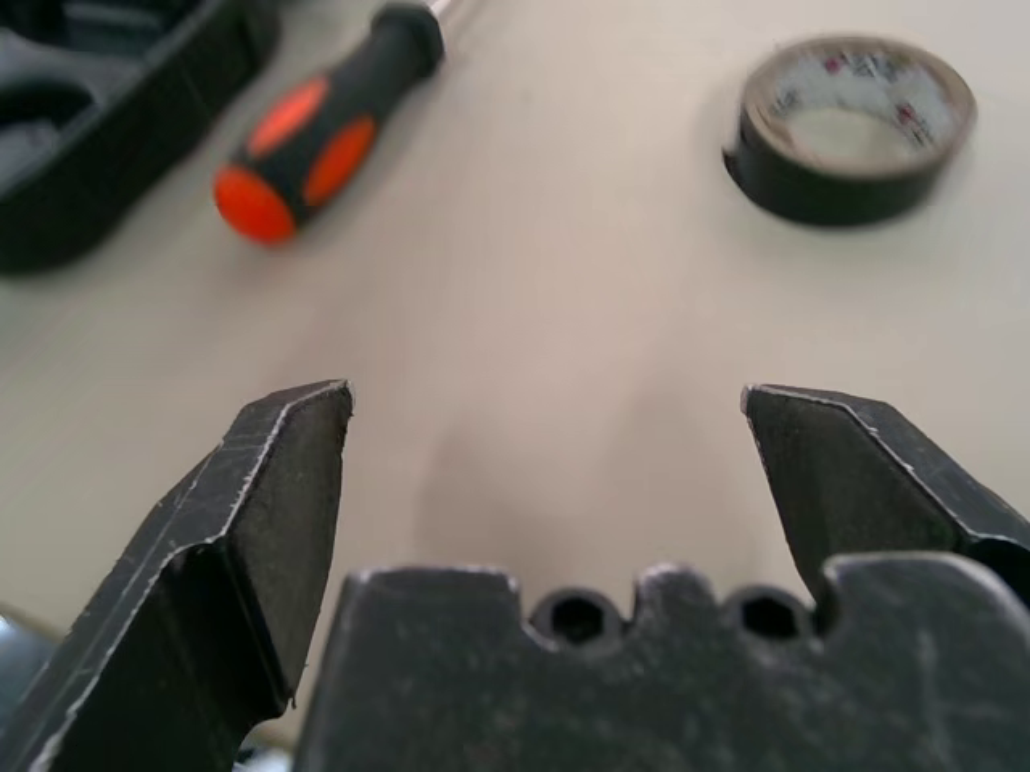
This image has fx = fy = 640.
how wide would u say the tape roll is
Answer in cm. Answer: 4.9 centimetres.
